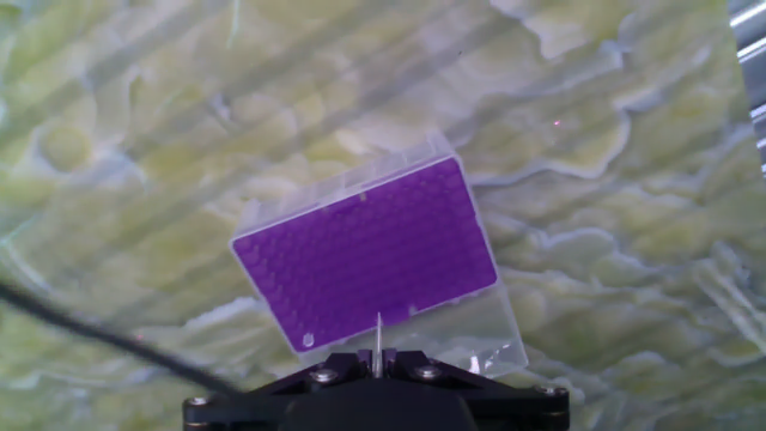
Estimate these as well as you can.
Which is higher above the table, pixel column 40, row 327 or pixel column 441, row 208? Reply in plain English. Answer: Pixel column 441, row 208 is higher.
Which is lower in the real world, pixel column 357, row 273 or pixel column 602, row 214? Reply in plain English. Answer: It's pixel column 602, row 214.
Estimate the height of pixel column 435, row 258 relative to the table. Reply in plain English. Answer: It's 4.5 cm up.
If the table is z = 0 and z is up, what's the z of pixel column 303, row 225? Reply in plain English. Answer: It's 4.4 cm up.
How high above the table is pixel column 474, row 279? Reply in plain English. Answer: It's 4.5 cm up.
